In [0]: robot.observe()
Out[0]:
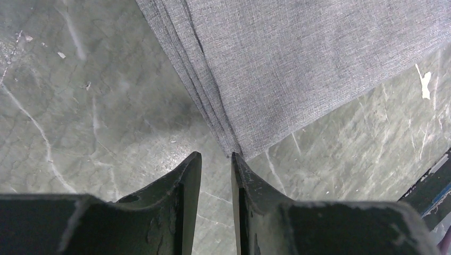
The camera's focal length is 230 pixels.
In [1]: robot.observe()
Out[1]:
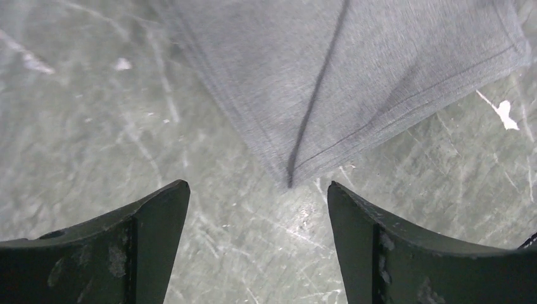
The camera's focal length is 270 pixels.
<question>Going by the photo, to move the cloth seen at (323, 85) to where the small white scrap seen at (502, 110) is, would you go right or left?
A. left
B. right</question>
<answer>B.</answer>
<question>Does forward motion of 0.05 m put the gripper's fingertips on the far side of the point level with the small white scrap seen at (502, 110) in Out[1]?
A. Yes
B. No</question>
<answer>B.</answer>
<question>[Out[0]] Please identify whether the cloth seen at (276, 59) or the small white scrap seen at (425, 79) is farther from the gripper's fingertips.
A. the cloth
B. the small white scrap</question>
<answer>B.</answer>
